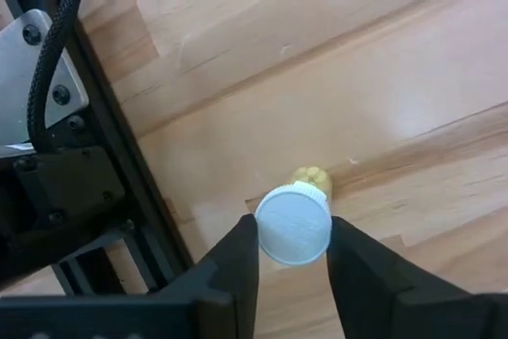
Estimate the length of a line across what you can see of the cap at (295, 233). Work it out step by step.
Physical size ≈ 2.6 cm
Endpoints: (288, 186), (301, 264)
Size in the image = √((301 - 288)² + (264 - 186)²) = 79 px
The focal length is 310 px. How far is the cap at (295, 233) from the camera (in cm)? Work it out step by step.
Distance = focal length · physical size / size in the image = 310 · 2.6 / 79 = 10.2 cm
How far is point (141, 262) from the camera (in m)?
0.166
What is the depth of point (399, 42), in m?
0.138
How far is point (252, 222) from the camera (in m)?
0.100
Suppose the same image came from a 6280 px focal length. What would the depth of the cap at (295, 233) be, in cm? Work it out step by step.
Distance = focal length · physical size / size in the image = 6280 · 2.6 / 79 = 206.7 cm
